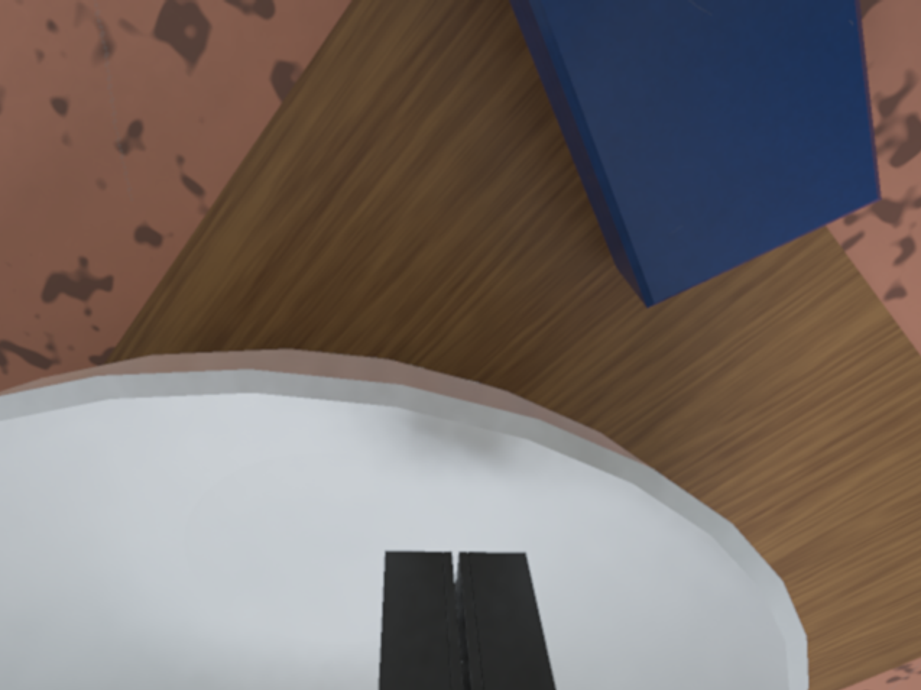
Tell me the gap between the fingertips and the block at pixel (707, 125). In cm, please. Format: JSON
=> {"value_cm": 8.7}
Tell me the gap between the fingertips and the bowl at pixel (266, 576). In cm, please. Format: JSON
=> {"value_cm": 6.4}
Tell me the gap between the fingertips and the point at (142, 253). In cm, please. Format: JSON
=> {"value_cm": 8.6}
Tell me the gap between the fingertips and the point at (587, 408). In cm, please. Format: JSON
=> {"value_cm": 4.8}
